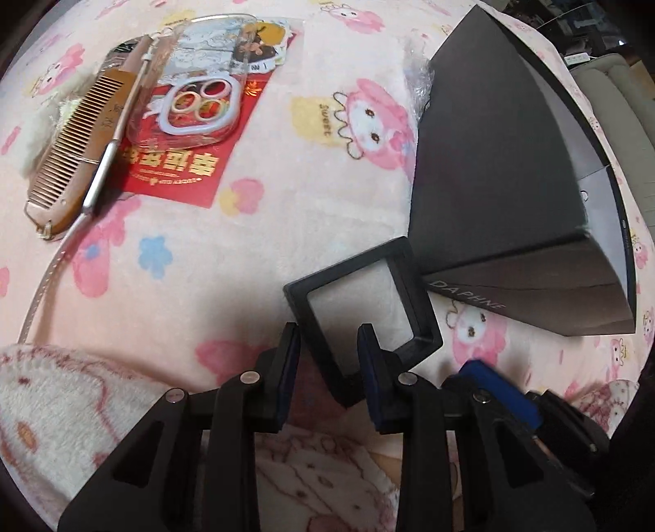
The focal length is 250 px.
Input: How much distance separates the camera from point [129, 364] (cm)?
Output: 9.8
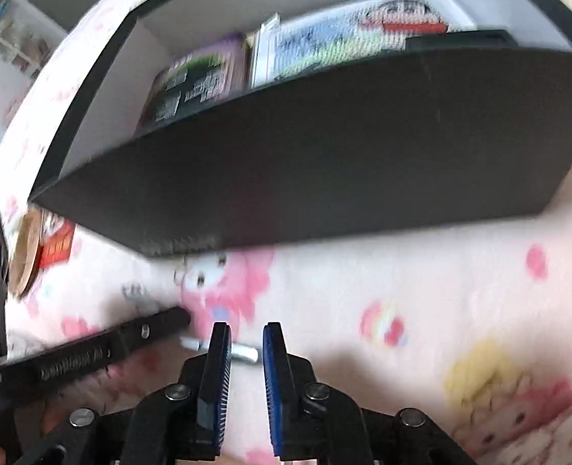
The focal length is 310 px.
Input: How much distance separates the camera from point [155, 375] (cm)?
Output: 16.5
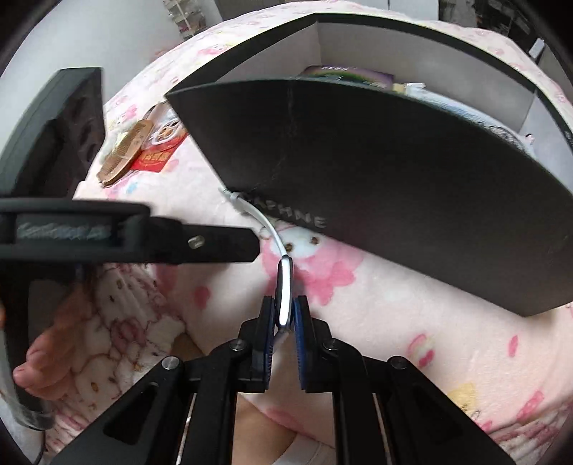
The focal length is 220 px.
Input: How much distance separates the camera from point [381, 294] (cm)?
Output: 12.4
